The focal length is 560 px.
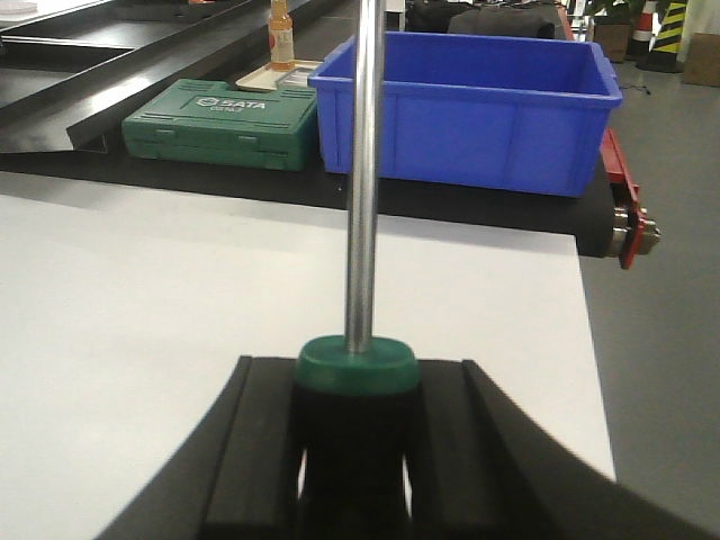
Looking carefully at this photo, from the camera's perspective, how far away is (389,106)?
34.54 inches

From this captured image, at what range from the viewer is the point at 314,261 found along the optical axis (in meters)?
0.843

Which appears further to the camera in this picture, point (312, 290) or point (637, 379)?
point (637, 379)

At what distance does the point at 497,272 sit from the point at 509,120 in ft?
0.792

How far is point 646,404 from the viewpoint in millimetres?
1596

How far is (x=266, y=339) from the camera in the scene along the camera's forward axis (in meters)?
0.698

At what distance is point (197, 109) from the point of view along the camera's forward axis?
107.0cm

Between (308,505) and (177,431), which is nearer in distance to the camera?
(308,505)

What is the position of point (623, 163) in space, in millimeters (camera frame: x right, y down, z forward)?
(482, -161, 1023)

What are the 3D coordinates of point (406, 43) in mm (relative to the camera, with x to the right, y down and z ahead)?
(99, -433, 1160)

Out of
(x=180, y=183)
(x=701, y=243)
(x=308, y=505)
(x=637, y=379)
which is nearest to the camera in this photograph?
(x=308, y=505)

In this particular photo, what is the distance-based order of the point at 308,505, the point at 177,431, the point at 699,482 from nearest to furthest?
the point at 308,505 → the point at 177,431 → the point at 699,482

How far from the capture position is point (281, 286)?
792 millimetres

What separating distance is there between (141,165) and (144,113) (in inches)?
3.90

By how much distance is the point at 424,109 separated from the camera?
0.890 metres

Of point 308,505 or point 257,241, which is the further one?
point 257,241

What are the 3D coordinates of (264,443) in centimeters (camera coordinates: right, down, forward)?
(-1.4, 2.9, 8.3)

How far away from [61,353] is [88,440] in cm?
15.1

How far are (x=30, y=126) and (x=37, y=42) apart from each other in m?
1.083

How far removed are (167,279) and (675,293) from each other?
188.3 centimetres

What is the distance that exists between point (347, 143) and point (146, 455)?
570mm

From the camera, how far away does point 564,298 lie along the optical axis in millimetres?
762

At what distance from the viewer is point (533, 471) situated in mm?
74
